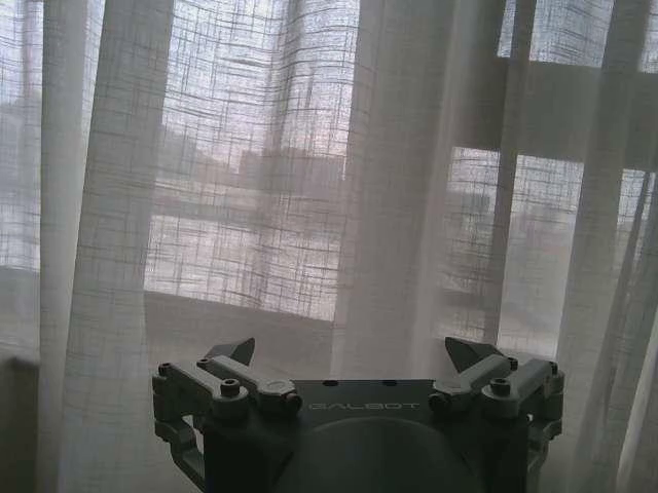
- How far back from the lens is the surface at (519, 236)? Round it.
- About 48 cm.
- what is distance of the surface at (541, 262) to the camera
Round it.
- About 48 cm.
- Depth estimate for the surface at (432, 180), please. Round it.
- About 47 cm.
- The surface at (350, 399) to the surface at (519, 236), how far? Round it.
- About 41 cm.
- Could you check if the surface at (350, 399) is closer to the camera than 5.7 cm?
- No.
